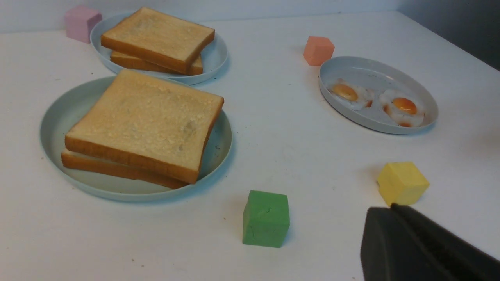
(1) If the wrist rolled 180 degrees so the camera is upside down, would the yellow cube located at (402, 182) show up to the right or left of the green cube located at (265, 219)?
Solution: left
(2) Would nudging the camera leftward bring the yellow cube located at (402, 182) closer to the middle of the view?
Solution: no
